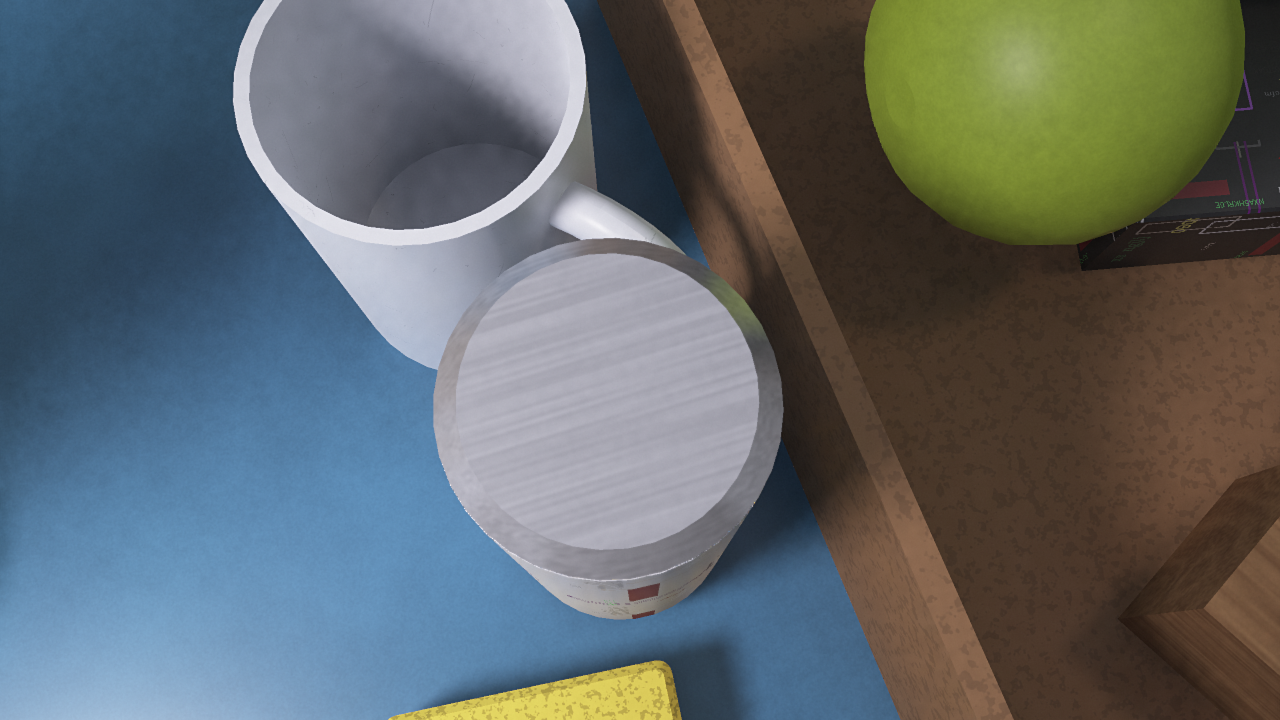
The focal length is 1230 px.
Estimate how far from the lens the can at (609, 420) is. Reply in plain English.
The depth is 18.1 centimetres.

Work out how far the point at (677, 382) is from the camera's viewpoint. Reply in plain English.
18.2 centimetres from the camera.

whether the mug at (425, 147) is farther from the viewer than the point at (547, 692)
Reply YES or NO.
YES

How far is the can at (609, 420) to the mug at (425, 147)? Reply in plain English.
Best guess: 16.9 centimetres.

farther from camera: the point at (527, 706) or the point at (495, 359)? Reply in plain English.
The point at (527, 706) sits farther back.

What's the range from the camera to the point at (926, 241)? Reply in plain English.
Around 32.6 centimetres.

